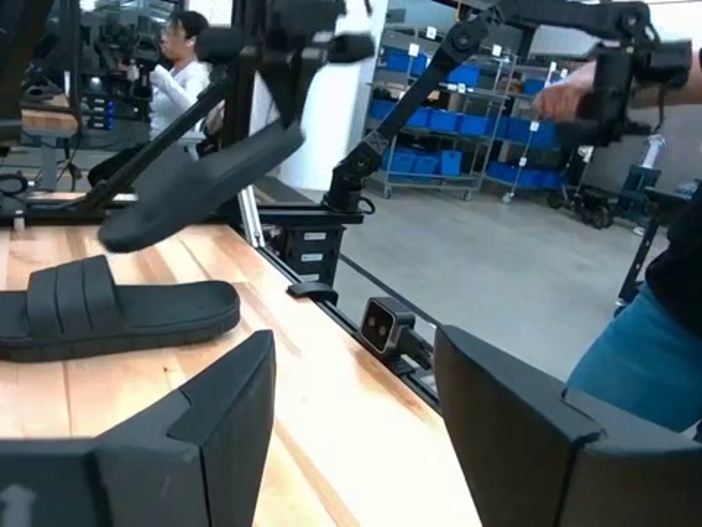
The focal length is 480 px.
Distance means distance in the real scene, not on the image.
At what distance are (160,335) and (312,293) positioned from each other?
218 mm

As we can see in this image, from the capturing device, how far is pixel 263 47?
1.568 feet

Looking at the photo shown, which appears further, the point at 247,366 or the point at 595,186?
the point at 595,186

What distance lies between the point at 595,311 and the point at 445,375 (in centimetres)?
363.4

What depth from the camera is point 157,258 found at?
0.616 m

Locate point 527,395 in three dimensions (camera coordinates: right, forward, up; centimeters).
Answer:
(2.6, 7.3, -2.0)

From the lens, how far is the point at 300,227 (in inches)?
35.55

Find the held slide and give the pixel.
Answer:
(204,182)

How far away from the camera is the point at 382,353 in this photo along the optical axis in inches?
18.53

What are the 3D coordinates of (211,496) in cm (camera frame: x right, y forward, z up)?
(-1.8, 5.8, -3.0)

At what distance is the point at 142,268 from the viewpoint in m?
0.577

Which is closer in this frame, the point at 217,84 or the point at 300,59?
the point at 300,59

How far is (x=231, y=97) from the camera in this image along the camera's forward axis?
2.485 feet

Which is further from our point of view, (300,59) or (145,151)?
(145,151)

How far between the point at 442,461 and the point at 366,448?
58 millimetres

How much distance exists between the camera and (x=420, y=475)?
1.115 feet

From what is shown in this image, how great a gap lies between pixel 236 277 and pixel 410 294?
8.022 feet

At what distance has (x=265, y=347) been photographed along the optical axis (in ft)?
0.300
